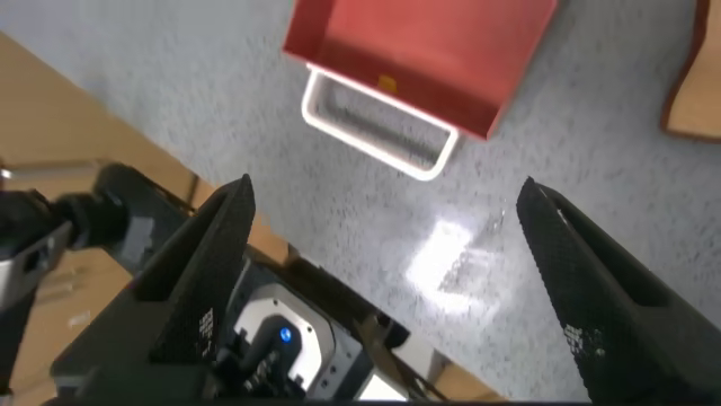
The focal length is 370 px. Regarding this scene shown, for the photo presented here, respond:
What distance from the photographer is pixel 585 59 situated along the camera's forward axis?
28.6 centimetres

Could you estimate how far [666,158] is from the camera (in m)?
0.276

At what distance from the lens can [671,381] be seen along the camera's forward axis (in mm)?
62

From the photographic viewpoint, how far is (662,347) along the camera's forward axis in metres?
0.066

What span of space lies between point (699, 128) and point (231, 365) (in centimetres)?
59.4

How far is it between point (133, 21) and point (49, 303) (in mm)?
1132

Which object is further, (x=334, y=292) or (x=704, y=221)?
(x=334, y=292)

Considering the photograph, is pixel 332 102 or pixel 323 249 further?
pixel 323 249

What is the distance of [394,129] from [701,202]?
249 mm

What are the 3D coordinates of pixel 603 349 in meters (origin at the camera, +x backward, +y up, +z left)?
(-0.081, -0.032, -0.055)

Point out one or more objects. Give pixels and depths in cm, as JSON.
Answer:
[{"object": "tray", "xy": [428, 45], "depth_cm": 33.2}]

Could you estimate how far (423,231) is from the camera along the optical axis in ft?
1.199

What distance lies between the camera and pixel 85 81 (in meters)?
0.540

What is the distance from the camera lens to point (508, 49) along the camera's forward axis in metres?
0.306

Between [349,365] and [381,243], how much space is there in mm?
198

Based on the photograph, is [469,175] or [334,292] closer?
[469,175]

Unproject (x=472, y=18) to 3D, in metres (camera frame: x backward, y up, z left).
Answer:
(-0.314, 0.163, -0.099)

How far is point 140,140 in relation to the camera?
1.124m
